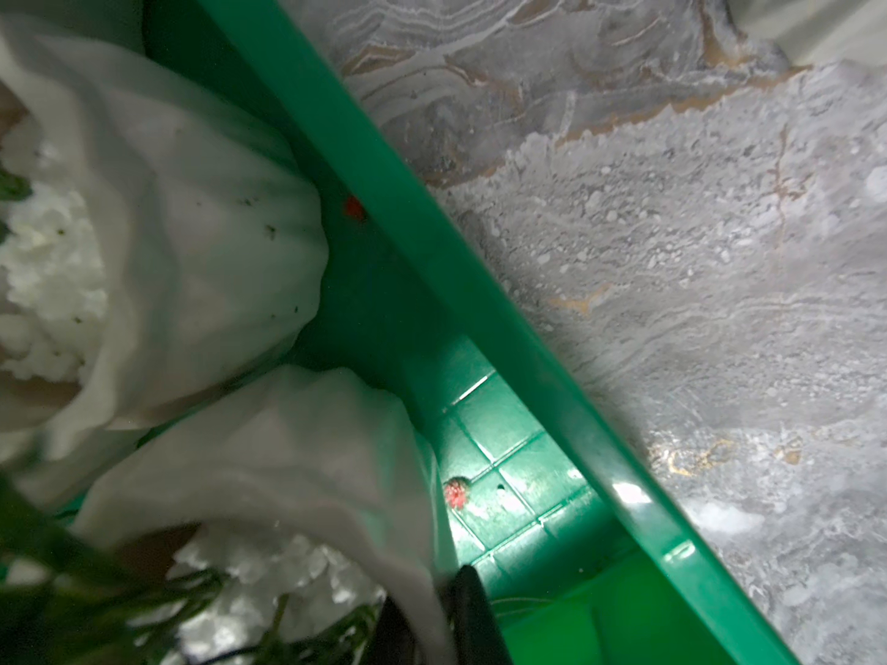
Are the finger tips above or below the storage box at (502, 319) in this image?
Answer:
below
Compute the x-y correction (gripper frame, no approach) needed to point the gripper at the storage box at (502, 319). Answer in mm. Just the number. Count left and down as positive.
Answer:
(-12, -57)
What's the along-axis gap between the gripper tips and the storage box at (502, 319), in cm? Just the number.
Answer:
1.7
